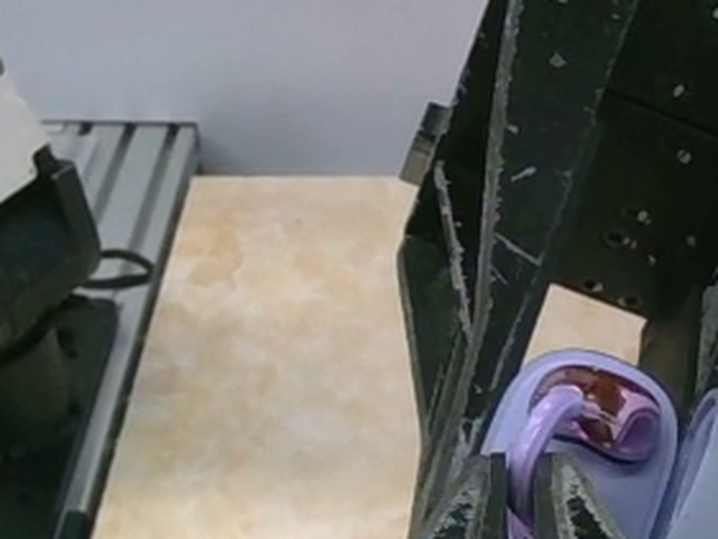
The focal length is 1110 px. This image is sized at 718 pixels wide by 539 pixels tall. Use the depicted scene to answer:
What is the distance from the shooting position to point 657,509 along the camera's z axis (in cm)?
14.6

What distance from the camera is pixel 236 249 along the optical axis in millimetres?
705

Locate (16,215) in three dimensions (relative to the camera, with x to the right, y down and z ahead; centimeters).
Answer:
(-13.7, -2.1, 48.4)

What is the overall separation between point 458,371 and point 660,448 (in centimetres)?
4.2

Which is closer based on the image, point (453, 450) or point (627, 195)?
point (453, 450)

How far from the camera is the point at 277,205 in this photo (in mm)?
742

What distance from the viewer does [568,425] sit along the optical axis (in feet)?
0.493

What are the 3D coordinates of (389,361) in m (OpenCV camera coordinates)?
(0.018, 0.051, 0.613)

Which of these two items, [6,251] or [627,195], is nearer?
[627,195]

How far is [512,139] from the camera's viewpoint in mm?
175

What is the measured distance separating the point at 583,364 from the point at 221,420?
0.440 m

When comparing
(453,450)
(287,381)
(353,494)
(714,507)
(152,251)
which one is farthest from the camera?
(152,251)

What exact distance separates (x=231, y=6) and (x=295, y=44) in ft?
0.158

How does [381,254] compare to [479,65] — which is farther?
[381,254]

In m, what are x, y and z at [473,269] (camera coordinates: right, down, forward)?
(0.020, 0.000, 0.194)

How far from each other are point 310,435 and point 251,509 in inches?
2.13

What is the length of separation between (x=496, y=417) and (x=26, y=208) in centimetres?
36.9

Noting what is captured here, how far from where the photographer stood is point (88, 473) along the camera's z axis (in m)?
0.555

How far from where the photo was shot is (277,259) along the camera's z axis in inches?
27.30

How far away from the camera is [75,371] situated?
60.5 centimetres

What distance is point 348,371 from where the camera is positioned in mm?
609

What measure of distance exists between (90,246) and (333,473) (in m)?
0.155

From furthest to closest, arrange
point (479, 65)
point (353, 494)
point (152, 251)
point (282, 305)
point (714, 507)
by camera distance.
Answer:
point (152, 251) → point (282, 305) → point (353, 494) → point (479, 65) → point (714, 507)
